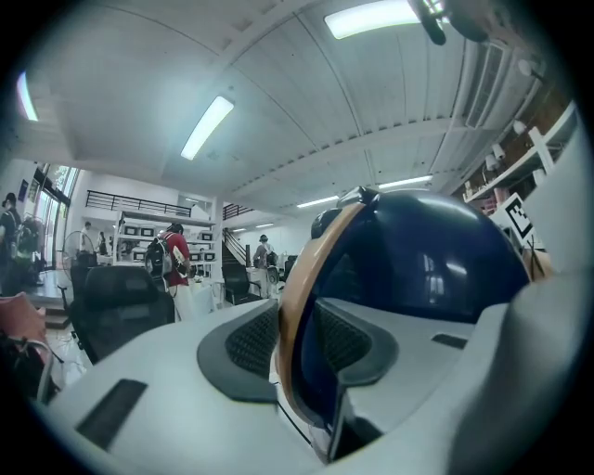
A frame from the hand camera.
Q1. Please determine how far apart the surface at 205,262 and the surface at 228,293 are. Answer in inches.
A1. approx 39.6 inches

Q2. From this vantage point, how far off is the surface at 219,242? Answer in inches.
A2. Around 126.6 inches.

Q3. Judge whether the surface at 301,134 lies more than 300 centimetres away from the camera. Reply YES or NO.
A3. NO

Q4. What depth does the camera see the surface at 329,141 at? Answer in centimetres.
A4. That's 200.3 centimetres.

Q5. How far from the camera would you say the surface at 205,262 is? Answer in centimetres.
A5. Depth: 256.7 centimetres.

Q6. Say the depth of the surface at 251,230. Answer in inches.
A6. Maybe 237.7 inches.

